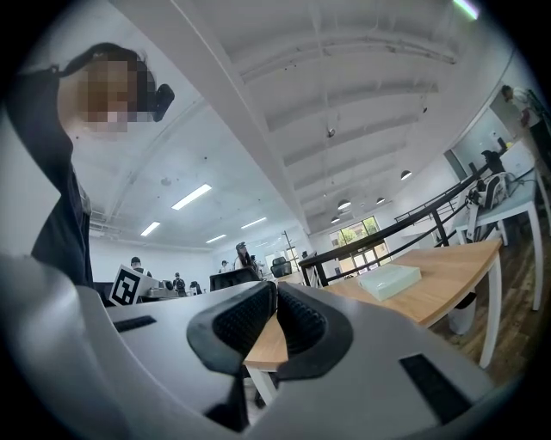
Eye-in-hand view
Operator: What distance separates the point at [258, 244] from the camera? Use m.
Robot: Roughly 6.81 metres.
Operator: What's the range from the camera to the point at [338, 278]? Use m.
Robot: Its depth is about 1.09 metres.
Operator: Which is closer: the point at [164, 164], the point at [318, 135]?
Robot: Should be the point at [164, 164].
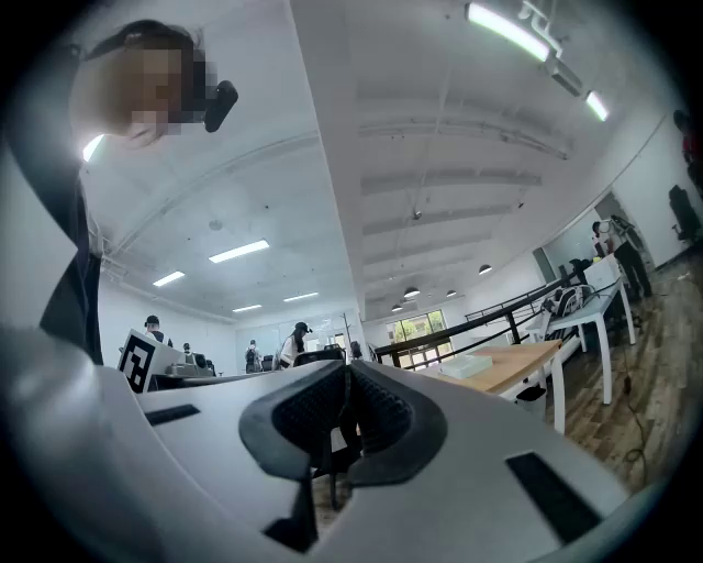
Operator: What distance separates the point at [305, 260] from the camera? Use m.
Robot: Roughly 5.03 metres.
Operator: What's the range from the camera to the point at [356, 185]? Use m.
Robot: Its depth is about 1.18 metres.
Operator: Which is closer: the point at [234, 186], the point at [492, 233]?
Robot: Should be the point at [234, 186].
